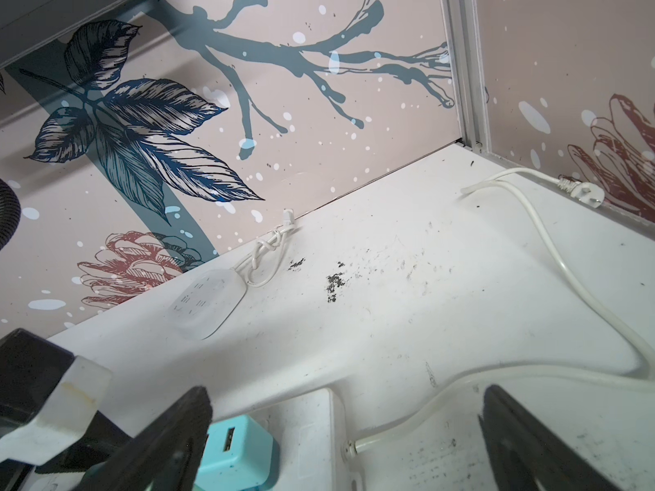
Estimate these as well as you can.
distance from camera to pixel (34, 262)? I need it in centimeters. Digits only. 58.1
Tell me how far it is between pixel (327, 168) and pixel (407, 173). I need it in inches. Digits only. 6.2
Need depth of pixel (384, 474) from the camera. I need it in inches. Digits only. 7.3
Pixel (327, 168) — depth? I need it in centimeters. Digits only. 55.0
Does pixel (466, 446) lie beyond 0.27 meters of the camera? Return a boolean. False
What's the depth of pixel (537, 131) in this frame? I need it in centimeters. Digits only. 37.4
